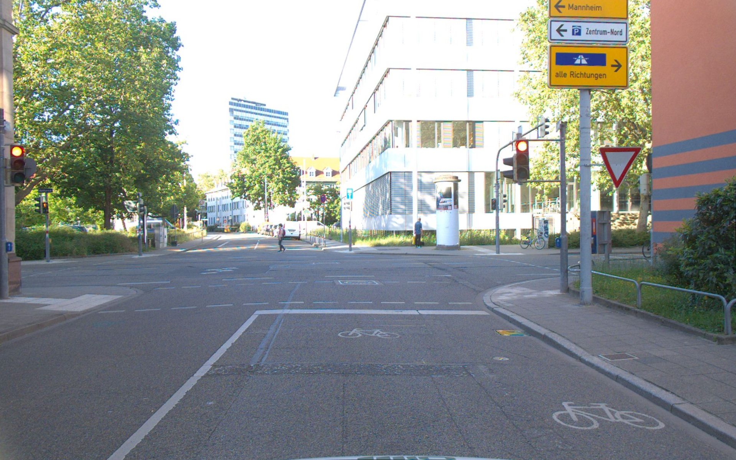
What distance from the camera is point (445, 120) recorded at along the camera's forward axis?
47.6 meters

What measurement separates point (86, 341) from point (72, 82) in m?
27.9

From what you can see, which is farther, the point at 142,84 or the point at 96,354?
the point at 142,84

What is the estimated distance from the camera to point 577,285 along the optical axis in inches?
525

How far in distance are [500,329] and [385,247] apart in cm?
2963

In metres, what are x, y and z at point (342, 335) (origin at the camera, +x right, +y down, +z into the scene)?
(-0.44, 1.48, 8.77)

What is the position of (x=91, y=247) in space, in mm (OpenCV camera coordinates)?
(-15719, 1116, 34401)

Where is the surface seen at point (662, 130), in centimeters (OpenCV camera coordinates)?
(788, -248, 1690)

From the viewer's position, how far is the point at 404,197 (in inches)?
1861

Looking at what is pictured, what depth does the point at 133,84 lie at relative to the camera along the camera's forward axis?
107 ft

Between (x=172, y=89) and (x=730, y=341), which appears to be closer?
(x=730, y=341)

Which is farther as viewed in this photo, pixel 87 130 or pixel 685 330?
pixel 87 130

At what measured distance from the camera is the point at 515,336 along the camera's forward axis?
917cm

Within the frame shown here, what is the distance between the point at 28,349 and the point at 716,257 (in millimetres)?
9939

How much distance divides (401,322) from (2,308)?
8045mm

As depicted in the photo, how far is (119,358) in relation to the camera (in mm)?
7754

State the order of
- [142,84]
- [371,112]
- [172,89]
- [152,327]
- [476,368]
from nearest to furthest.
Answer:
[476,368] < [152,327] < [142,84] < [172,89] < [371,112]

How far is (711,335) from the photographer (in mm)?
7930

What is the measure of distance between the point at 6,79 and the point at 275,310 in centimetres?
854

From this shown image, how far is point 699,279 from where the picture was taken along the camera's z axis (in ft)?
30.7

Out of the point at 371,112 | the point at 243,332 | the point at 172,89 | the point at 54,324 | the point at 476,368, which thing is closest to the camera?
the point at 476,368

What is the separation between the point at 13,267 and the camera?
14256mm

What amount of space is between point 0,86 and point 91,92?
55.3 ft
